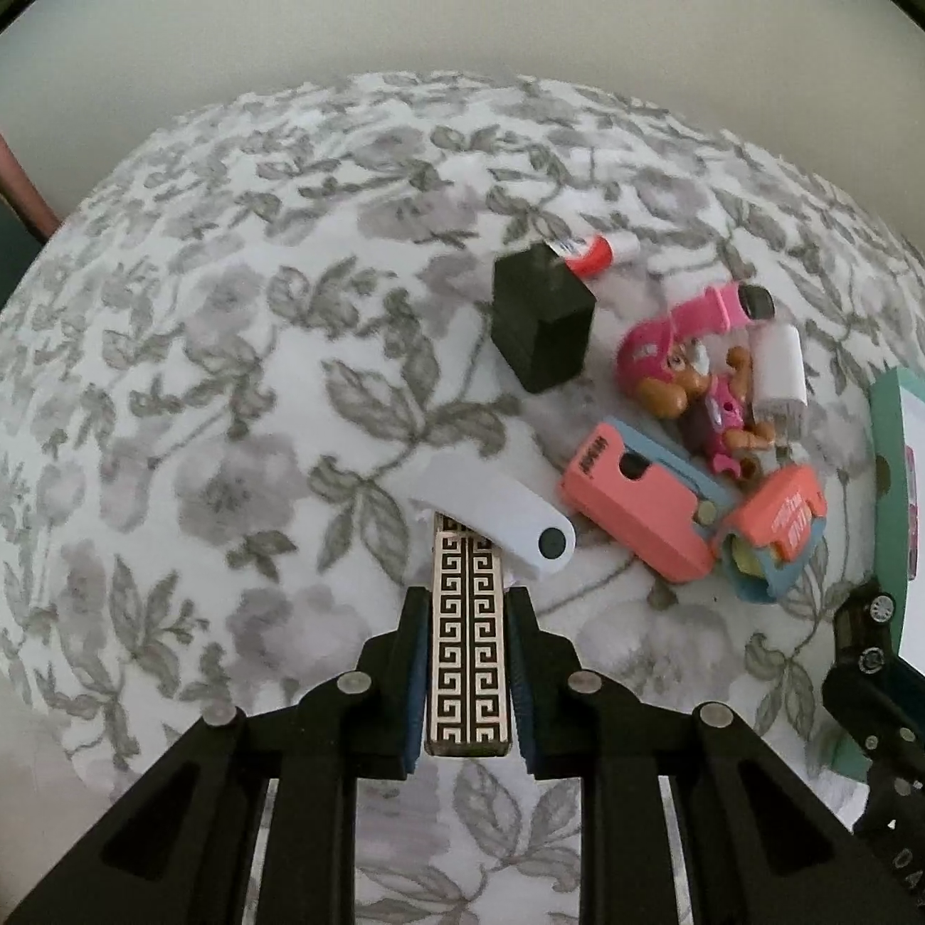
<question>Is the gold-patterned bar too wide to fit in the gripper, which opens to 3.7 cm?</question>
<answer>Nope</answer>
<question>Toward which side of the frame must the floral cloth at pixel (197, 415) be moved to get to the gold-patterned bar? Say left or right.</question>
<answer>right</answer>
<question>To bring the black cube at pixel (541, 307) to the floral cloth at pixel (197, 415), should the robot move it toward the left or the right side of the image?</question>
<answer>left</answer>
<question>Answer farther or closer: relative to the camera, which way must the black cube at pixel (541, 307) move to reach the gold-patterned bar?</question>
<answer>closer</answer>
<question>For reaching the floral cloth at pixel (197, 415), does the gold-patterned bar go up or down in the picture?</question>
<answer>up</answer>
<question>Vertically in the frame, which direction is the black cube at pixel (541, 307) from the gold-patterned bar: down or up?</question>
<answer>up</answer>
